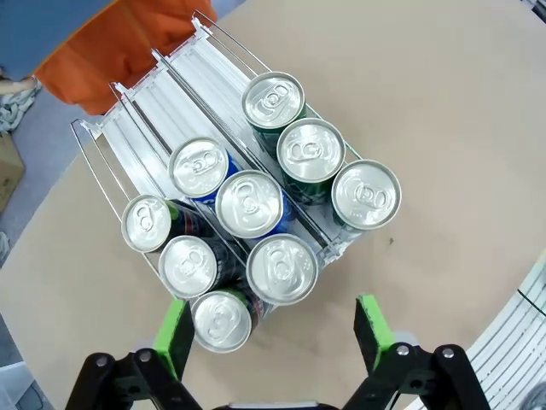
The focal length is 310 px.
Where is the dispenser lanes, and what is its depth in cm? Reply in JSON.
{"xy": [183, 82], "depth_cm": 40.2}
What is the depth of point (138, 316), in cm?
37.3
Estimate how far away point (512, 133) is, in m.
0.34
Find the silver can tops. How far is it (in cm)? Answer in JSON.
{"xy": [247, 202], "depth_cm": 22.7}
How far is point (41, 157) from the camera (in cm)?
149.3
